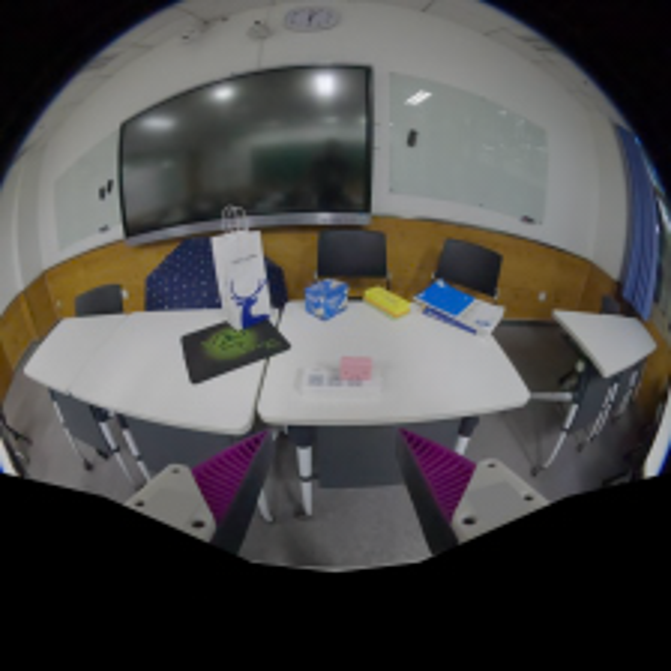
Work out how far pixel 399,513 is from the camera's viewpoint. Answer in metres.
1.01
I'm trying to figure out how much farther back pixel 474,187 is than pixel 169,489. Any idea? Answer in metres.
1.54
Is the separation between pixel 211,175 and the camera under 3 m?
Yes
